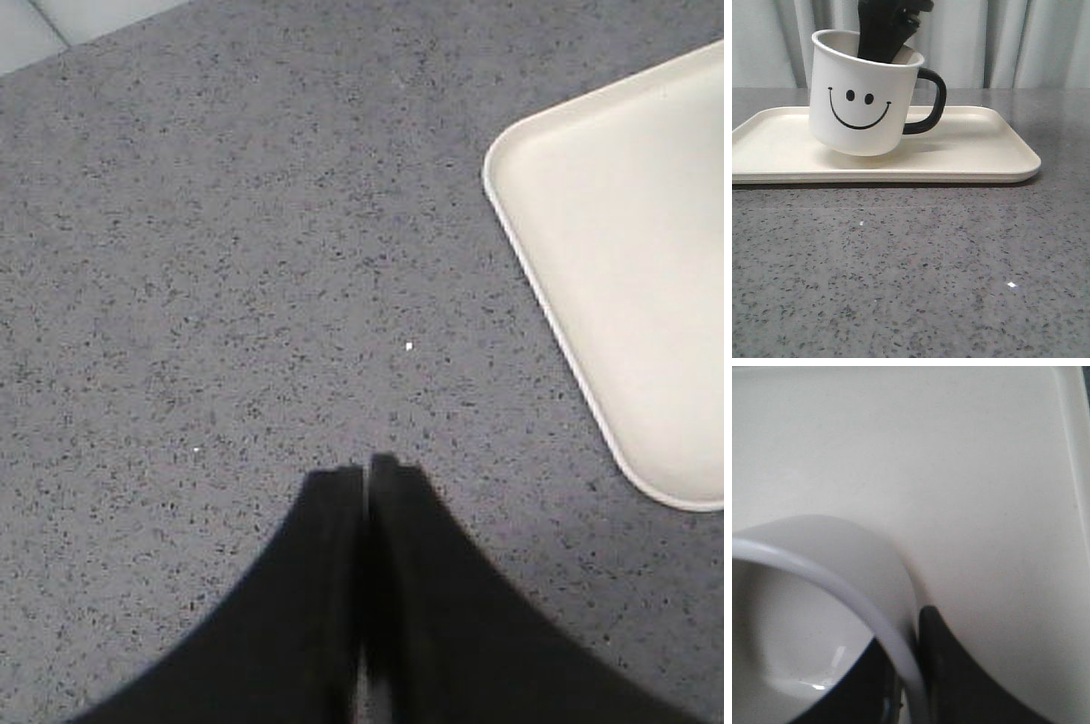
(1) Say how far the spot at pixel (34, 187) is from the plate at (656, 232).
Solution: Approximately 14.2 in.
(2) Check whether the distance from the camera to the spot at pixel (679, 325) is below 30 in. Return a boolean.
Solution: True
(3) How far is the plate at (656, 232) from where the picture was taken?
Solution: Approximately 16.7 in.
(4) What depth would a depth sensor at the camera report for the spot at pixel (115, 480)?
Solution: Approximately 17.2 in.
